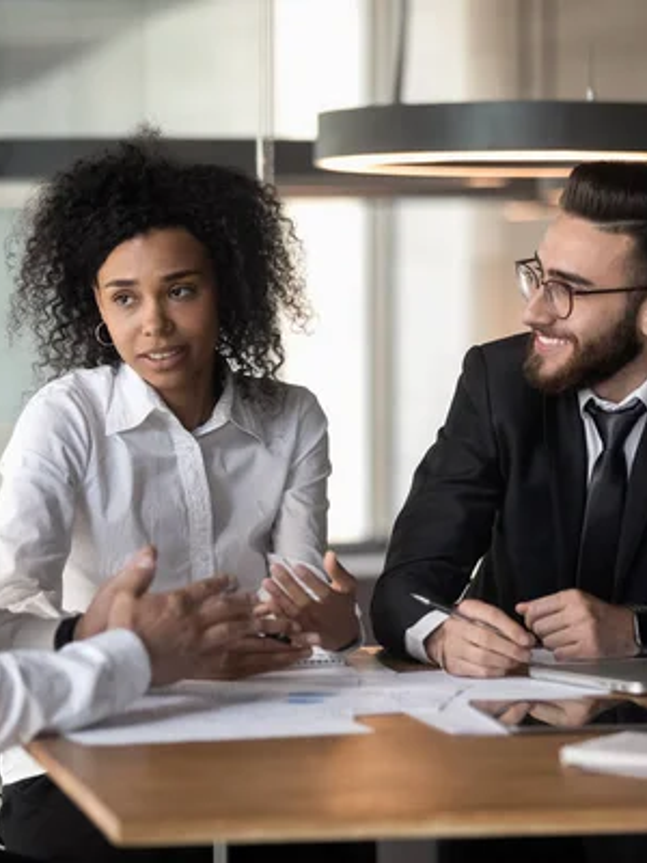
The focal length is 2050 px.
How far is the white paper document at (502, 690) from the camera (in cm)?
269.1
